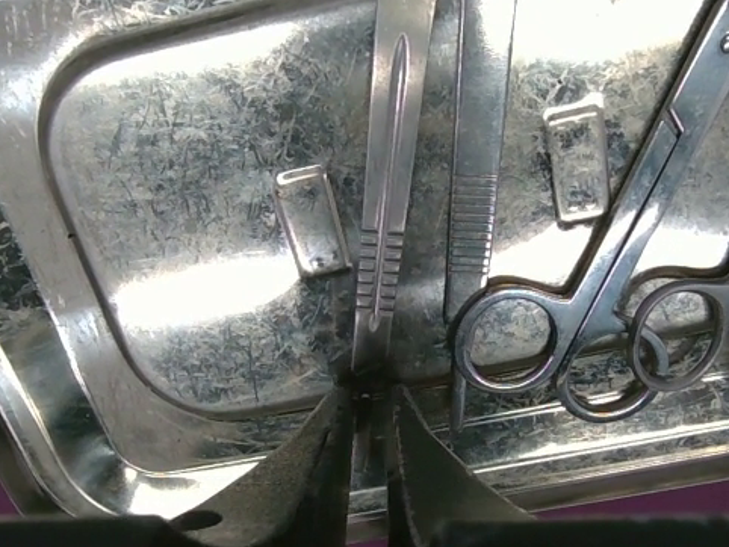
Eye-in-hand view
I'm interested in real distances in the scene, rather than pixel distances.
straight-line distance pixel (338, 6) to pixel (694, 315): 106 millimetres
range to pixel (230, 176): 133 millimetres
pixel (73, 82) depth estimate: 129 millimetres
